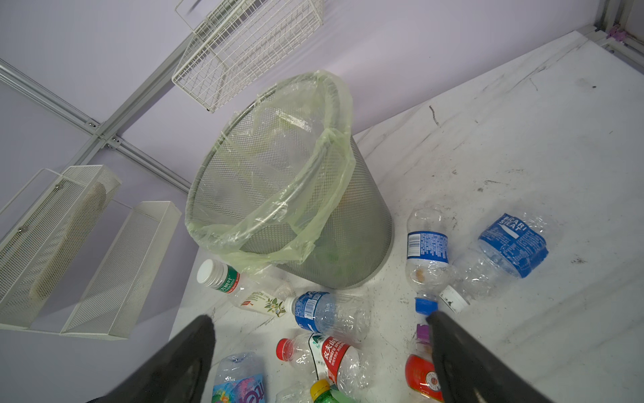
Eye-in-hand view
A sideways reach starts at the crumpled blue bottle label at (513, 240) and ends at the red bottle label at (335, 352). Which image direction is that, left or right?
Left.
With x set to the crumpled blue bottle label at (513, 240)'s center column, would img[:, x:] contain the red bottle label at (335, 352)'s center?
No.
